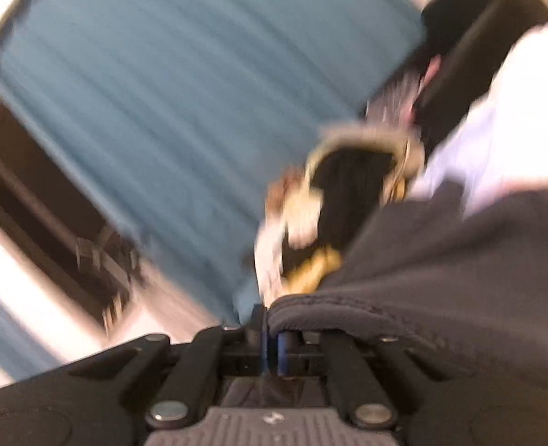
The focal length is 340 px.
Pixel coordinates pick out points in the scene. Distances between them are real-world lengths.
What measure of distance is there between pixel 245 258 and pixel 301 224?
0.52 meters

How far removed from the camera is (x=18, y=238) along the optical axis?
64.03 inches

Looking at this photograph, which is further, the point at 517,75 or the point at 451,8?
the point at 451,8

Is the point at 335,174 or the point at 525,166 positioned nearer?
the point at 525,166

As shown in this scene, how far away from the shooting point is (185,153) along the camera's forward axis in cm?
142.3

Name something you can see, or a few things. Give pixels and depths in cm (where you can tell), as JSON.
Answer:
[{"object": "blue curtain", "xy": [186, 92], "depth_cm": 137.5}, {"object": "dark fabric", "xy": [487, 264]}]

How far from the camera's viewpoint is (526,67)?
1.227 feet

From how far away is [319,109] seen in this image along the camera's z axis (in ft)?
4.65

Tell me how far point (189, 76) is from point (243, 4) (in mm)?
409

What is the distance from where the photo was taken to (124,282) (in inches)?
47.86

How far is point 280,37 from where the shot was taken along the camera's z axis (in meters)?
1.34

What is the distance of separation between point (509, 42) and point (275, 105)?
966 mm

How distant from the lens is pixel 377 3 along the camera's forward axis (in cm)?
132.1

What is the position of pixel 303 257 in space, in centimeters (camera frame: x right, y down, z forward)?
(9.4, 10.6, 107.5)

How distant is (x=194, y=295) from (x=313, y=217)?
59.9cm

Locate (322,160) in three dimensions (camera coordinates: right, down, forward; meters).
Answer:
(0.158, -0.204, 1.100)

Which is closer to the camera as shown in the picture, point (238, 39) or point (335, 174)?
point (335, 174)

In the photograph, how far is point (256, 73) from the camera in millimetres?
1374
